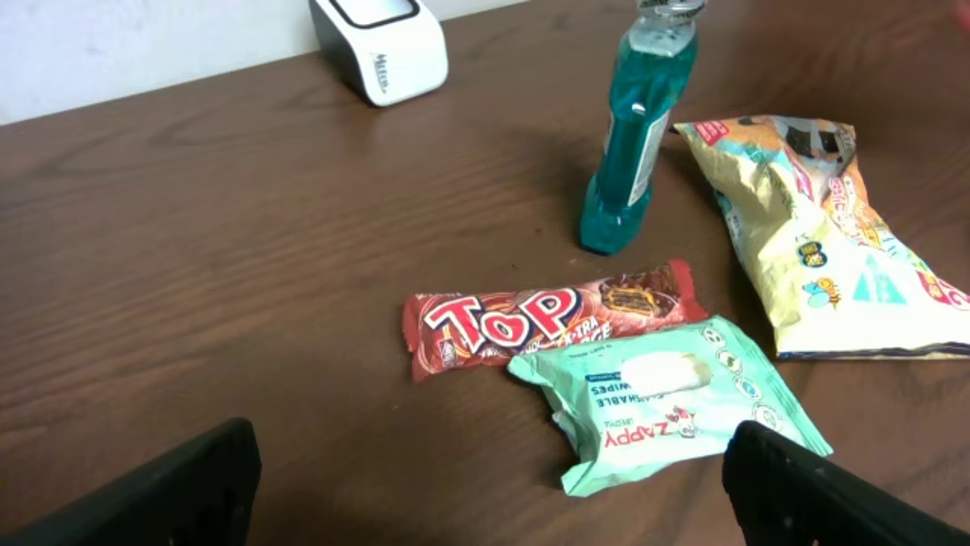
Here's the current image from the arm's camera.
Query: How much further along its pointing direction must the tool tip go to reach the level of the white barcode scanner (cm)? Reply in plain English.
Result: Still 39.2 cm.
Query: How far left or right should I steer the arm to line up with the yellow snack bag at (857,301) (cm)? Reply in plain English.
Result: Something like 18.6 cm to the right.
Query: Would you say the end effector should go up or down, in its camera view, to point directly at the white barcode scanner? Reply in plain English.
Result: Shift up, then it points at the white barcode scanner.
Query: Estimate how far from the lens the teal mouthwash bottle is. [cm] Reply in plain English.
Result: 23.5 cm, roughly.
Query: Does the white barcode scanner appear on the left or right relative to the tool tip? Reply in plain English.
Result: I'd say left.
Query: Distance the end effector must still advance to draw even with the red Top chocolate bar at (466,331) (cm)? Reply in plain English.
Result: 14.8 cm ahead.
Query: What lateral correction lines the TCP up with the green wipes pack (cm)? Reply in plain English.
Result: Probably 7.5 cm to the right.
